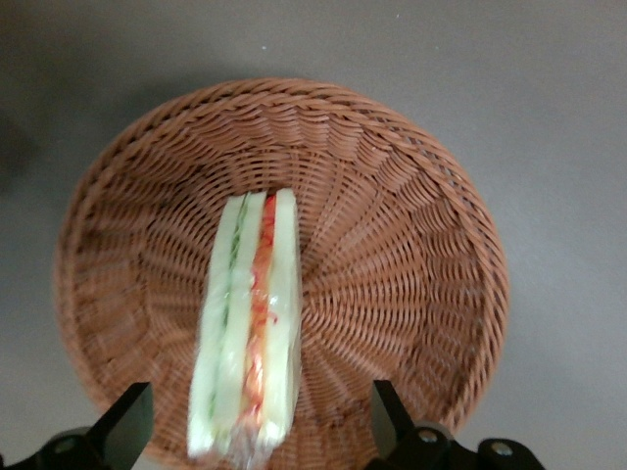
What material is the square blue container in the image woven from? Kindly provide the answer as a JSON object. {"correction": "The container is round and brown, not square and blue.", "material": "It appears to be wicker or a similar woven material."}
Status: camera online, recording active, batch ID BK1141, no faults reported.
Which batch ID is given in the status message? BK1141
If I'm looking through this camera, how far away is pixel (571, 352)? 30.0 centimetres
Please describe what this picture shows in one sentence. A wrapped sandwich with white bread and red and green fillings lies in a round, brown woven basket on a plain grey surface, with two black gripper fingers visible at the bottom edge.
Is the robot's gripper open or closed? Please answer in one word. Open
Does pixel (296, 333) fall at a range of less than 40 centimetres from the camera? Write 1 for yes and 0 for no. 1
